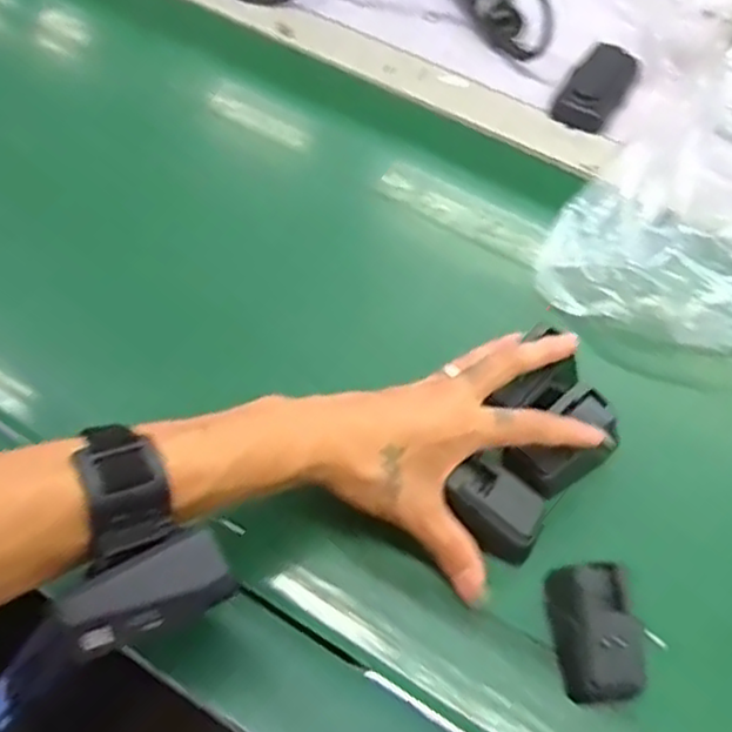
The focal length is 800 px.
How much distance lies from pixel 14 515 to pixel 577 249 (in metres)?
0.382

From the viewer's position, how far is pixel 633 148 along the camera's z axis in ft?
1.864

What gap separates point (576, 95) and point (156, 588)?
50.4cm

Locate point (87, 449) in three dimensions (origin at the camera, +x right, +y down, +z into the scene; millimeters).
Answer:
(-123, 36, 372)

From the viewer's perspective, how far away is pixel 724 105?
614mm

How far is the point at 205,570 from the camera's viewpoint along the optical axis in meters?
0.358

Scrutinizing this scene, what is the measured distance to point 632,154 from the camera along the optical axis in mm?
567

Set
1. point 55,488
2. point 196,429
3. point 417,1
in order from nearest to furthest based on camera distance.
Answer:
point 55,488 < point 196,429 < point 417,1

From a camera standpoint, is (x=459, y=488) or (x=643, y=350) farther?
(x=643, y=350)

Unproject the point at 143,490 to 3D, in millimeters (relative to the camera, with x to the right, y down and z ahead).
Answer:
(-97, 54, 366)

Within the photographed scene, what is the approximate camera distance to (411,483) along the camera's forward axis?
0.427 m

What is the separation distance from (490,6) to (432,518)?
0.474m

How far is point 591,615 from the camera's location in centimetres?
40.0

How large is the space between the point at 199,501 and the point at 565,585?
0.191 metres

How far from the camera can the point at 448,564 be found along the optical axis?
428 mm

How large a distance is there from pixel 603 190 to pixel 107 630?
1.361ft

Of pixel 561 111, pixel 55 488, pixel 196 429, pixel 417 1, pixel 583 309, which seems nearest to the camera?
pixel 55 488

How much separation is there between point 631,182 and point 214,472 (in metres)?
0.362

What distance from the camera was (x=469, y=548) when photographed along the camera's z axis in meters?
0.431

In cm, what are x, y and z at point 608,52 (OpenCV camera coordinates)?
(20.8, -26.9, 65.1)

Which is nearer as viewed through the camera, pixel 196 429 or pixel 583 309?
pixel 196 429

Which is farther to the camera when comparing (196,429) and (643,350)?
(643,350)

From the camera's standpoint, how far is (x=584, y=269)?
53.6cm
